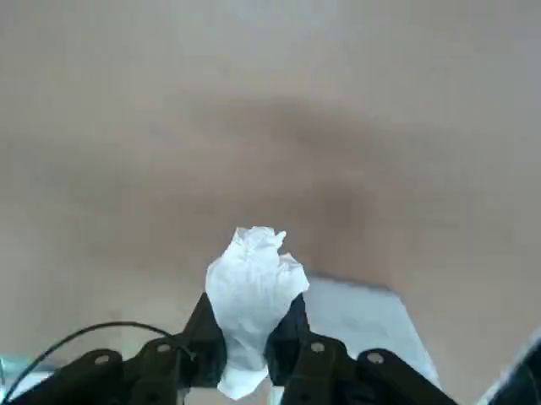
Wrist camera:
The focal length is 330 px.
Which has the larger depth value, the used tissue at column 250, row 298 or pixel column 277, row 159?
pixel column 277, row 159
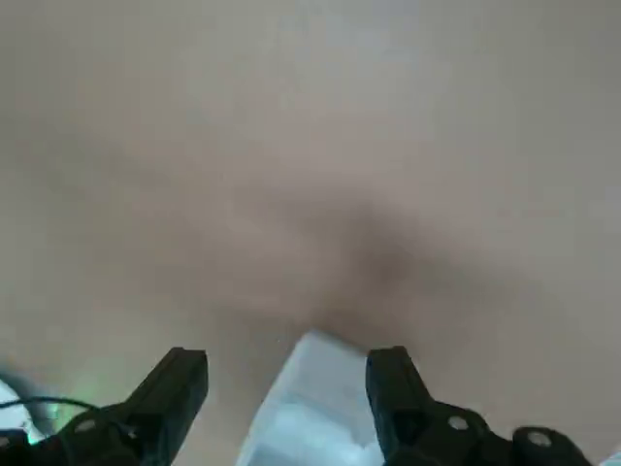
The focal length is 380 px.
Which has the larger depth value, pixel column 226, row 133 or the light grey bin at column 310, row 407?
pixel column 226, row 133
